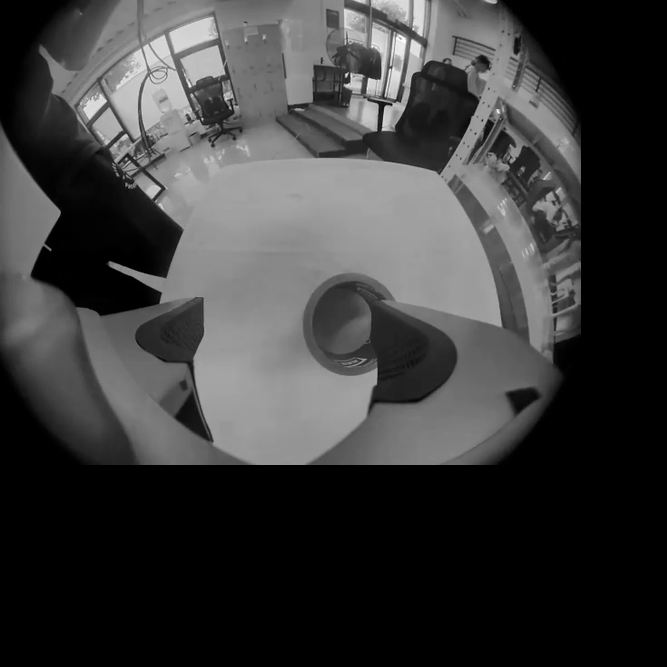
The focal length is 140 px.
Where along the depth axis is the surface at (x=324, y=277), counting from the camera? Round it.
From the viewpoint of this photo, the surface at (x=324, y=277) is 18 cm away.
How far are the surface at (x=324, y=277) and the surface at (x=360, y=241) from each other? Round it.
Taking depth into account, the surface at (x=324, y=277) and the surface at (x=360, y=241) are 8 cm apart.
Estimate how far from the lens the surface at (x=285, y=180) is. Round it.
The z-distance from the camera to the surface at (x=285, y=180) is 28 cm.
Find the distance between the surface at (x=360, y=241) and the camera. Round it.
From the viewpoint of this photo, the surface at (x=360, y=241) is 20 cm away.
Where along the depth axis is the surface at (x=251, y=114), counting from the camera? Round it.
The surface at (x=251, y=114) lies at roughly 189 cm from the camera.
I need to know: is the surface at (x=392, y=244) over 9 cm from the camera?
Yes
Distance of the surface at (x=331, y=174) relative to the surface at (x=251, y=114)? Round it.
The estimated distance from the surface at (x=331, y=174) to the surface at (x=251, y=114) is 264 cm.
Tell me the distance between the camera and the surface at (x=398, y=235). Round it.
The distance between the lens and the surface at (x=398, y=235) is 20 cm.
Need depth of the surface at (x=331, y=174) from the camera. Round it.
The camera is separated from the surface at (x=331, y=174) by 28 cm.
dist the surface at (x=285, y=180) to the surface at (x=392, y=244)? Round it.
The surface at (x=285, y=180) and the surface at (x=392, y=244) are 24 cm apart.
